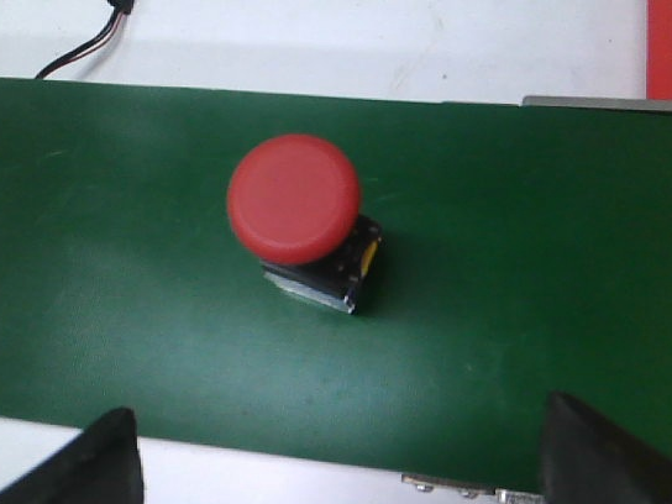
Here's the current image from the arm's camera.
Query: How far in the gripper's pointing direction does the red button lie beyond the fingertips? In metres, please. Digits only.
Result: 0.069
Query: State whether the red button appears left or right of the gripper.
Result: left
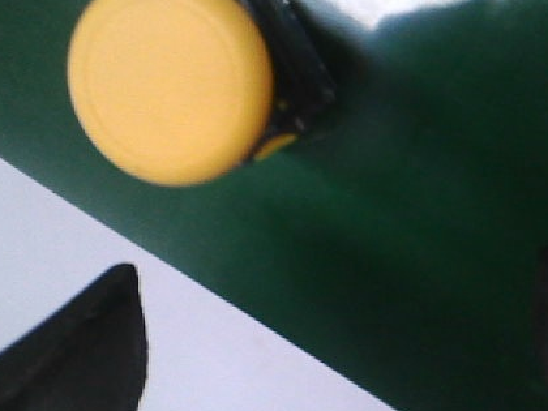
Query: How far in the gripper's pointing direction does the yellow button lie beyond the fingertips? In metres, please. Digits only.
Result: 0.012
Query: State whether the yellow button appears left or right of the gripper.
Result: left
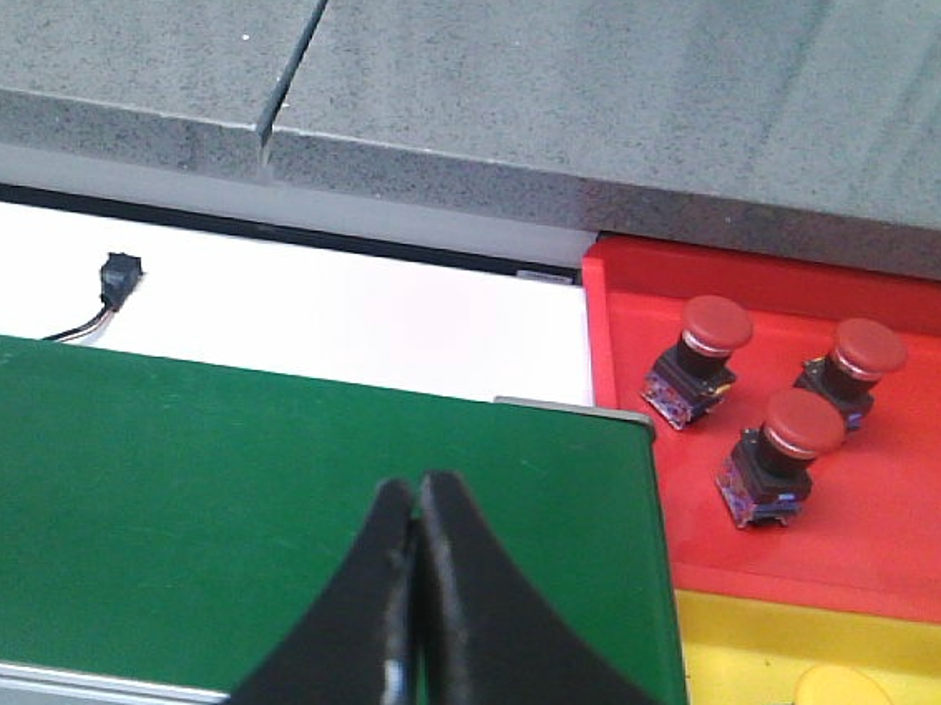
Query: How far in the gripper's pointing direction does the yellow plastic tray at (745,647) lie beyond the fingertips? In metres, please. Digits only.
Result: 0.211
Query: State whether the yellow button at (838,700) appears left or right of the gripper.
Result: right
